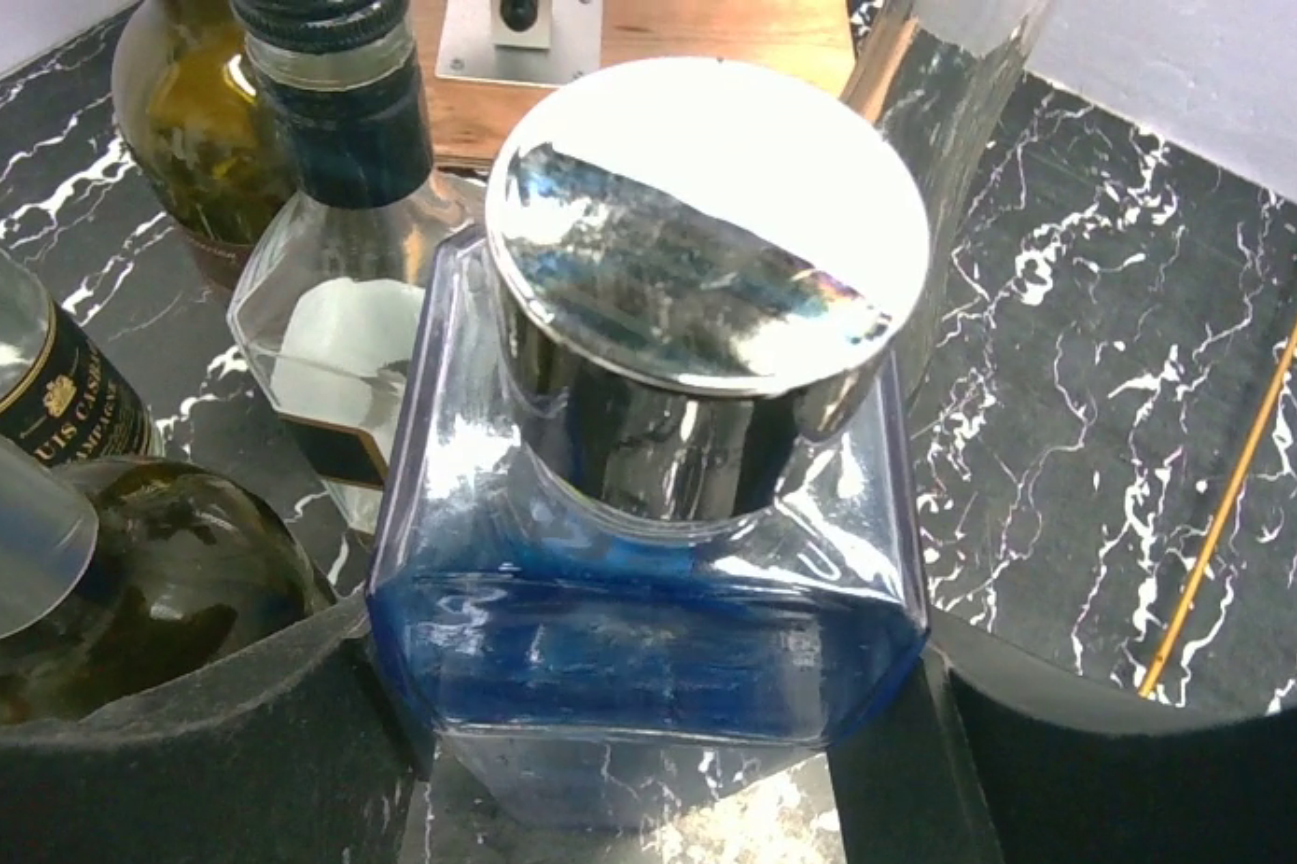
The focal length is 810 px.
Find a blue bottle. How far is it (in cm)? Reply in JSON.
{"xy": [650, 607], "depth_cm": 8.0}
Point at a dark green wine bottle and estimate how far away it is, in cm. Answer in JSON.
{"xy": [195, 125], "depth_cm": 21.4}
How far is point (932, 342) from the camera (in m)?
0.447
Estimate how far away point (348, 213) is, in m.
0.164
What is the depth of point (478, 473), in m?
0.083
